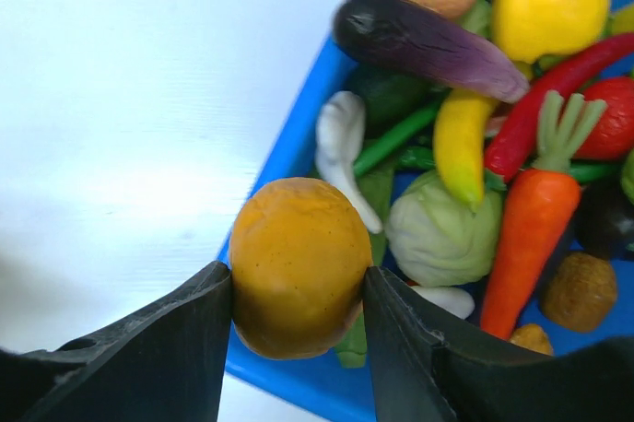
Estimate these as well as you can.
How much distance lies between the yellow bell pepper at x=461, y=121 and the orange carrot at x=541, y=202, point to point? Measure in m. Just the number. 0.08
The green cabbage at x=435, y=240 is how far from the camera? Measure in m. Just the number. 0.28
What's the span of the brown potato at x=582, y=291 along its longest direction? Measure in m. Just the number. 0.06
